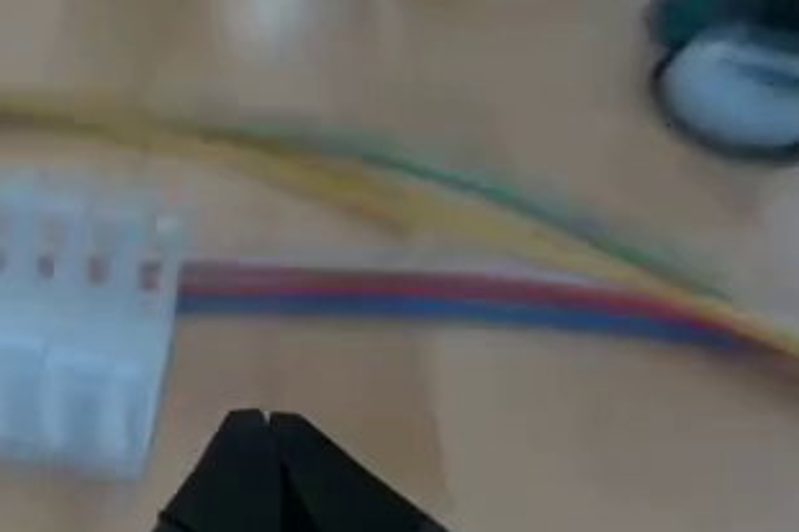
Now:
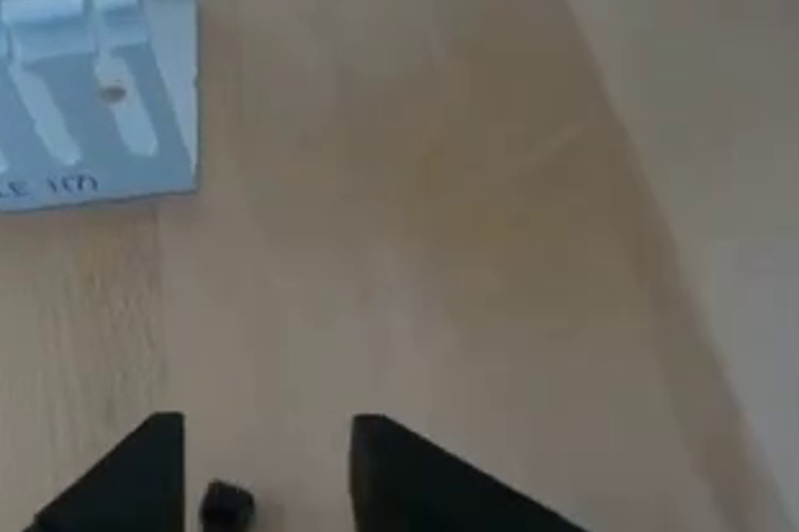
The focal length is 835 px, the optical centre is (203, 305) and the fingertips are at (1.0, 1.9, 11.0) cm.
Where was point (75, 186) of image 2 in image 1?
[51, 456]
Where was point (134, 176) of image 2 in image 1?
[98, 461]
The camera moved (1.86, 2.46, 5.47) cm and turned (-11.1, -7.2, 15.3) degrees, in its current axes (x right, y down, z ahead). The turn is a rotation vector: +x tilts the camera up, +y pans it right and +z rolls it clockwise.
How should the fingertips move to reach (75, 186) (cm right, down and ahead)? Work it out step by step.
Same point in image 1: (51, 456)
Lens distortion: small
Without the rotation = (51, 456) rotated by (11.1, 7.2, -15.3) degrees = (181, 313)
Parallax in y = 313 - 186 = 127 px
Pixels from centre = 313 - 305 = 8 px
Depth = (focal length · move down - pixels from centre · move ahead) / parallax = (835 · 2.46 - 8 · 5.47) / 127 = (2054.1 - 43.76) / 127 = 2010.34 / 127 = 15.8 cm
Right of the camera = (x - centre x) · depth / focal length = (75 - 203) · 15.8 / 835 = -2.4 cm
Down from the camera = (y - centre y) · depth / focal length = (186 - 305) · 15.8 / 835 = -2.3 cm
From the fingertips = (right, down, depth) - fingertips = (-2.4, -2.3, 15.8) - (1.0, 1.9, 11.0) = (-3.4, -4.2, 4.8) cm
Between the fingers? no
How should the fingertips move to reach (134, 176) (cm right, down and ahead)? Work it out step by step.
Same point in image 1: (98, 461)
Lens distortion: small
Without the rotation = (98, 461) rotated by (11.1, 7.2, -15.3) degrees = (226, 306)
Parallax in y = 306 - 176 = 130 px
Pixels from centre = 306 - 305 = 1 px
Depth = (focal length · move down - pixels from centre · move ahead) / parallax = (835 · 2.46 - 1 · 5.47) / 130 = (2054.1 - 5.47) / 130 = 2048.63 / 130 = 15.8 cm
Right of the camera = (x - centre x) · depth / focal length = (134 - 203) · 15.8 / 835 = -1.3 cm
Down from the camera = (y - centre y) · depth / focal length = (176 - 305) · 15.8 / 835 = -2.4 cm
From the fingertips = (right, down, depth) - fingertips = (-1.3, -2.4, 15.8) - (1.0, 1.9, 11.0) = (-2.3, -4.3, 4.8) cm
Between the fingers? no
